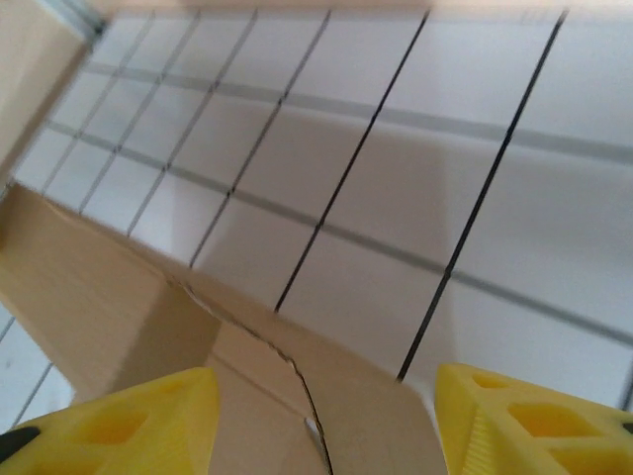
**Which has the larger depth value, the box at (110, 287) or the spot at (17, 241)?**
spot at (17, 241)

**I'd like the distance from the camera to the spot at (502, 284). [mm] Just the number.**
224

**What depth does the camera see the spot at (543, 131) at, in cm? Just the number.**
24.5

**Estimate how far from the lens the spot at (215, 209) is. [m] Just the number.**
0.347

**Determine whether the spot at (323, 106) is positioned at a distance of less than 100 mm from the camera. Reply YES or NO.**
NO

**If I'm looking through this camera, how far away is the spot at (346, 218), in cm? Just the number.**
28.5

